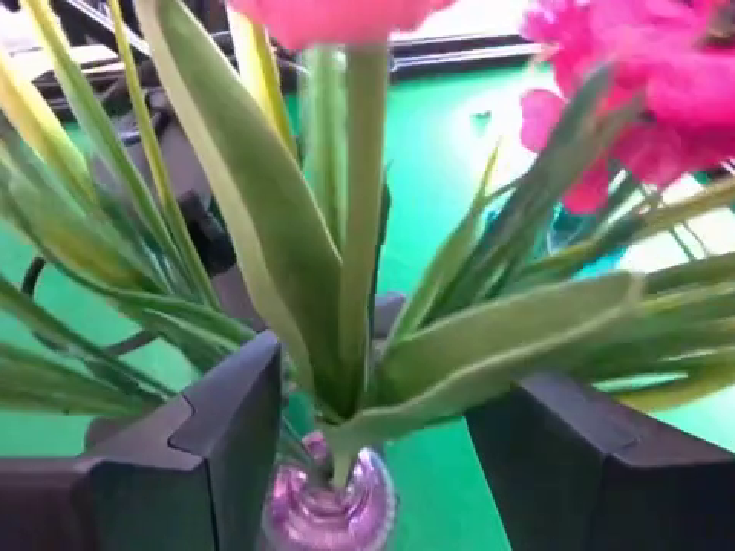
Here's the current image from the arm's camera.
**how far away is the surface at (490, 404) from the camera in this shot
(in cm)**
9.2 cm

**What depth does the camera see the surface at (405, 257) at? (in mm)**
431 mm

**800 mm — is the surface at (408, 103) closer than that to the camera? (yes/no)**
yes

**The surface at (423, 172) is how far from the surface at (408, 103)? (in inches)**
5.1 in

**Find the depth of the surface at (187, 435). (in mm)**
61 mm

